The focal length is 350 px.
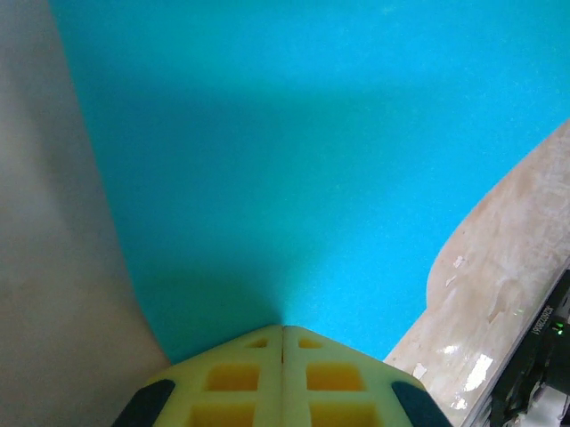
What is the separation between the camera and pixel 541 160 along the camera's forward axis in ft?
0.721

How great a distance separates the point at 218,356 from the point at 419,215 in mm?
90

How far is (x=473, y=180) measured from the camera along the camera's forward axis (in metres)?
0.156

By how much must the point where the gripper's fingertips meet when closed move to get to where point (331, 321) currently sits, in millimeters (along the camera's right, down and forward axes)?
(15, -2, 14)

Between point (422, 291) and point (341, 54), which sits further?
point (422, 291)

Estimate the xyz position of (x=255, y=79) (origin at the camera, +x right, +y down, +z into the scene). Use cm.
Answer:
(-0.5, -2.8, 7.0)

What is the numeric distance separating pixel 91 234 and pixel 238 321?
40 millimetres

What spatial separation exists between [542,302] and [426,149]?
0.313 meters

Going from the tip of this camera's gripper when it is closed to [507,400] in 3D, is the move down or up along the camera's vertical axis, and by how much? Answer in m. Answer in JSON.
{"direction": "down", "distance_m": 0.114}

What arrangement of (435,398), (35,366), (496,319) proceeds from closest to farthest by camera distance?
(35,366) → (435,398) → (496,319)

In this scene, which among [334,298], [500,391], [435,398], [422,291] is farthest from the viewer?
[500,391]

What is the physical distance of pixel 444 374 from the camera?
0.191 metres

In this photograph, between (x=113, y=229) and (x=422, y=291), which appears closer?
(x=113, y=229)

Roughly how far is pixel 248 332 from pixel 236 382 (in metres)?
0.015

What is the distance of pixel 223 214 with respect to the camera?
73 millimetres

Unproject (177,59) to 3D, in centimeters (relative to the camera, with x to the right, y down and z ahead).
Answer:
(-1.7, -2.7, 5.9)

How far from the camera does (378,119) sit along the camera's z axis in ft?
0.325

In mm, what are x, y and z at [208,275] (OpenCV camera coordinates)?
(-15, 12, 74)

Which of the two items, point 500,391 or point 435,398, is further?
point 500,391

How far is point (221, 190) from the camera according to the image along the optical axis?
7.2 centimetres

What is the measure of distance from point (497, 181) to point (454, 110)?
0.072m

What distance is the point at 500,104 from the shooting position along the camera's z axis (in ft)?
0.500

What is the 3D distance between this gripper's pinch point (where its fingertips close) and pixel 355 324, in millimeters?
34

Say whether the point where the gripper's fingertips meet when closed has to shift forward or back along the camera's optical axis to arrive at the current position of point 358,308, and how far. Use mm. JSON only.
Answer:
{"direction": "forward", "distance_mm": 22}

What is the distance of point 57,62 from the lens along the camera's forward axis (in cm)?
5.0

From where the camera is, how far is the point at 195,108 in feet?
0.208

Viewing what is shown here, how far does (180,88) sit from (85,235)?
0.030m
